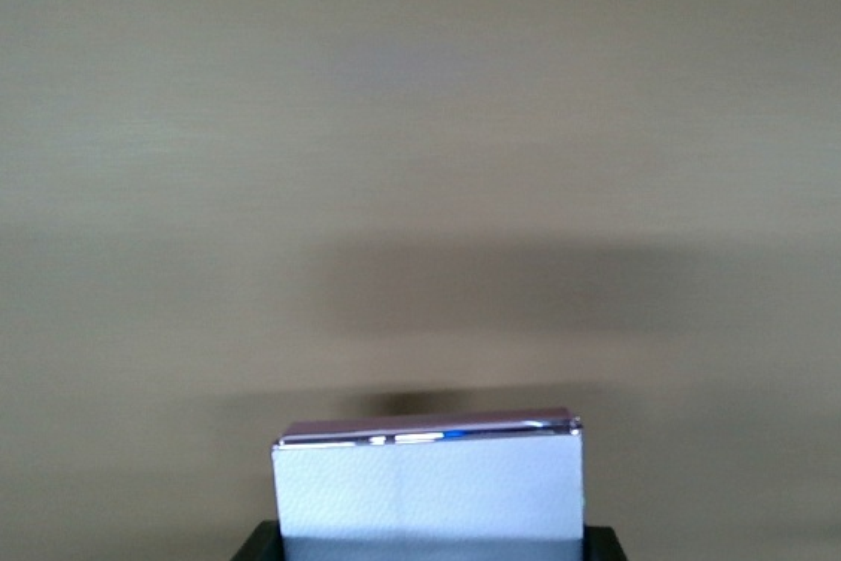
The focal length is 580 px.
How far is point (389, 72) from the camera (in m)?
0.169
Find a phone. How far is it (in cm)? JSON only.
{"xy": [433, 528], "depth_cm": 13.5}
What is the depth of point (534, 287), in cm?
18.7
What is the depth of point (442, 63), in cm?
17.0
